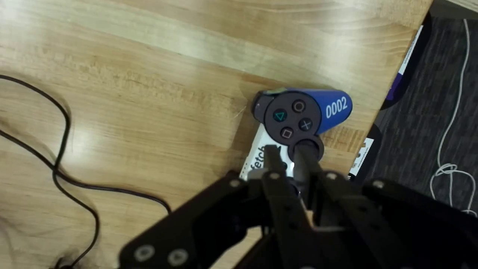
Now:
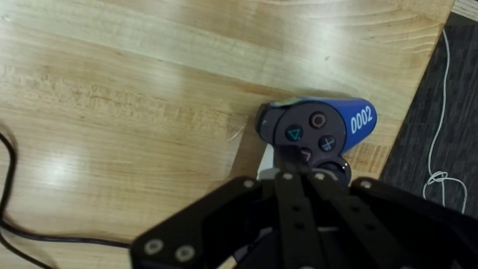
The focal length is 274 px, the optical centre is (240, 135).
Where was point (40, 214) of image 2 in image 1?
[85, 168]
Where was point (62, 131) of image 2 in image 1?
[104, 105]
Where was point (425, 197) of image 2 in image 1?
[432, 189]
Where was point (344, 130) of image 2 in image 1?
[319, 115]
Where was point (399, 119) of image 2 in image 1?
[375, 108]
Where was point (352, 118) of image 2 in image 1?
[327, 106]
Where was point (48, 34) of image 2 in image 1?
[97, 31]
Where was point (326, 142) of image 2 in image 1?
[304, 124]
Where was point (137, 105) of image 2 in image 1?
[161, 88]
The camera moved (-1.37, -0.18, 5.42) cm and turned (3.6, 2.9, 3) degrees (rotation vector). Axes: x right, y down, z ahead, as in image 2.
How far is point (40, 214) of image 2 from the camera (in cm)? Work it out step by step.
In image 1: (85, 168)
Lens distortion: small
Corrected for the turn = (85, 168) rotated by (-3.6, -2.9, -3) degrees = (67, 196)
Disparity in x = 67 - 40 = 27 px
Pixels from centre = 67 - 240 = -173 px
Depth = (focal length × move right - pixels from centre × move ahead) / disparity = (274 × (-1.37) - (-173) × 5.42) / 27 = (-375.38 - (-937.66)) / 27 = 562.28 / 27 = 20.8 cm
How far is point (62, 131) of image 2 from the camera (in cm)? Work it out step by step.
In image 1: (104, 105)
Lens distortion: small
Corrected for the turn = (104, 105) rotated by (-3.6, -2.9, -3) degrees = (86, 129)
Disparity in x = 86 - 62 = 24 px
Pixels from centre = 86 - 240 = -154 px
Depth = (focal length × move right - pixels from centre × move ahead) / disparity = (274 × (-1.37) - (-154) × 5.42) / 24 = (-375.38 - (-834.68)) / 24 = 459.3 / 24 = 19.1 cm
